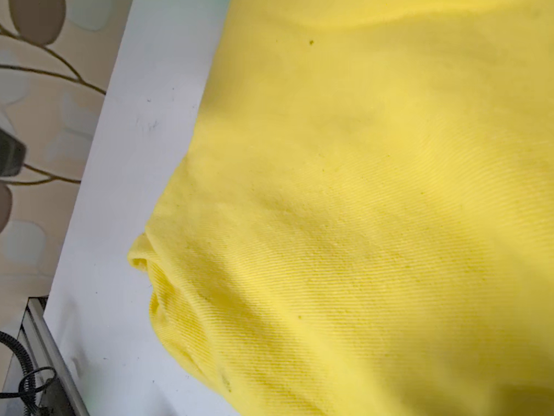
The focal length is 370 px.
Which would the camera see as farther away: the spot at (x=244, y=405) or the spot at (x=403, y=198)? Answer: spot at (x=244, y=405)
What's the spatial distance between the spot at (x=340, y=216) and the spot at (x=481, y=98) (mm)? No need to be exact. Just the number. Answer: 63
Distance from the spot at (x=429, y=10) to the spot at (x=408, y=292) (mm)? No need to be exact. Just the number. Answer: 102
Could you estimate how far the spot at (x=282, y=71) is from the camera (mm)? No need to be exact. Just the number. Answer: 193
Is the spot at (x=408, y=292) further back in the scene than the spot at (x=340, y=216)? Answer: no
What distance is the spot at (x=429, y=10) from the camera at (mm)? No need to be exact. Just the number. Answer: 138
